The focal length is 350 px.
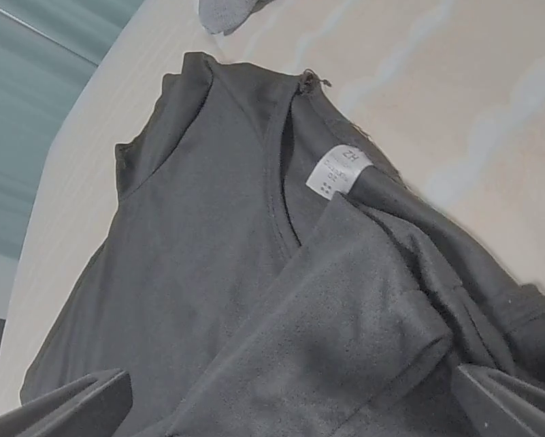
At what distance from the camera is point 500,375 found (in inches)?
2.98

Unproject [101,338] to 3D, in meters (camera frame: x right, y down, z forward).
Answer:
(-0.157, 0.111, 0.299)

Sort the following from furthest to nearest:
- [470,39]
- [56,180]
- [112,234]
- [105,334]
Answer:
[56,180] → [112,234] → [105,334] → [470,39]

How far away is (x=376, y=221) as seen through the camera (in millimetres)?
126

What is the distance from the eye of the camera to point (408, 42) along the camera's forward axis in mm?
171

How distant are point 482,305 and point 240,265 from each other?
13.0cm

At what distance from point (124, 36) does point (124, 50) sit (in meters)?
0.22

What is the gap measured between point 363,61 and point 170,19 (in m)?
0.52

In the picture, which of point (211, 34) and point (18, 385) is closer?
point (211, 34)

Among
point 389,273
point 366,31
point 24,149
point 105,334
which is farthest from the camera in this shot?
point 24,149

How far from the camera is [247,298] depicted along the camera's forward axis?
18.7 centimetres

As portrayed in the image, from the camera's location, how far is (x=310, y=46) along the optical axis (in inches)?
9.12

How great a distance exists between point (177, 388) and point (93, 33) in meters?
1.69

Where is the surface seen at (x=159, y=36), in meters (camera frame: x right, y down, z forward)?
(-0.207, -0.326, 0.576)

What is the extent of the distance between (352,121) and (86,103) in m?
1.05

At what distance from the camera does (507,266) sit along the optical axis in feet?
0.35

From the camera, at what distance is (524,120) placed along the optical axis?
0.382 feet

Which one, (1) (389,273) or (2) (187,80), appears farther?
(2) (187,80)

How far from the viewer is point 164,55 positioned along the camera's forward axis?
0.50m

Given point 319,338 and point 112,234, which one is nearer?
point 319,338

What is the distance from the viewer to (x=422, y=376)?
0.10m

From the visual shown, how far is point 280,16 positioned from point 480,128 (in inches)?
8.59

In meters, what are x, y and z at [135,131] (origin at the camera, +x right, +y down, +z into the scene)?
(-0.186, -0.116, 0.453)
